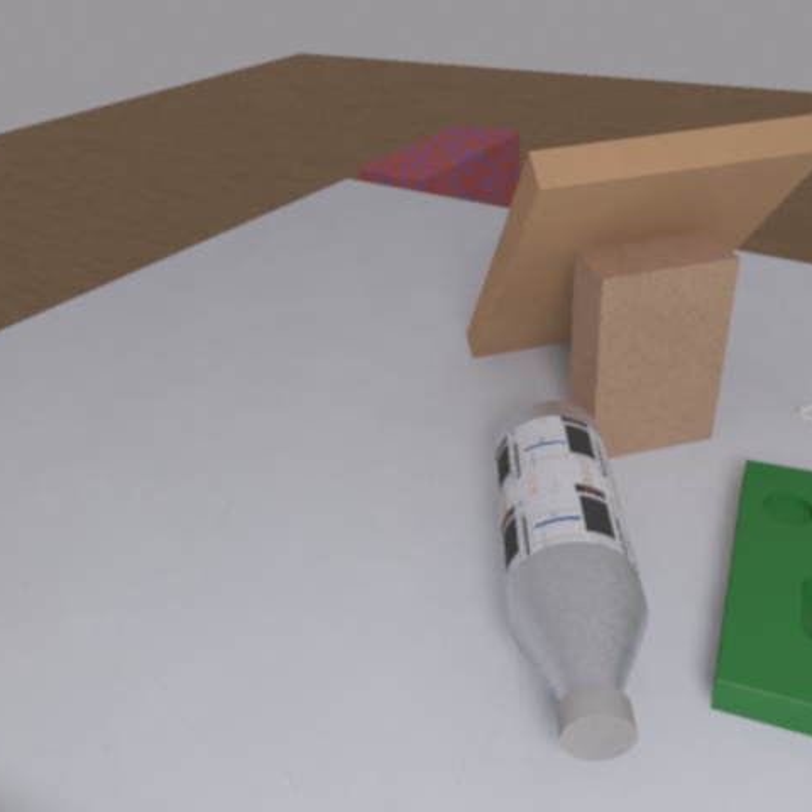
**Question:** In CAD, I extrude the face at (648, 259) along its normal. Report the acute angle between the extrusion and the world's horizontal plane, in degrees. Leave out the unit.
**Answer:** 90

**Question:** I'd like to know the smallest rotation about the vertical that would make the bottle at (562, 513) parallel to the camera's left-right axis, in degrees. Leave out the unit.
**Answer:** 87

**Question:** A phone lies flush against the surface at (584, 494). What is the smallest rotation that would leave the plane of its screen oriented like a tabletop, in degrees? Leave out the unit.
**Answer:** 17

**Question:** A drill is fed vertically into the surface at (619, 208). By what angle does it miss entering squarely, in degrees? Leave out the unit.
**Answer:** 49

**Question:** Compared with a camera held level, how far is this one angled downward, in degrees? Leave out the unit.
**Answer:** 33

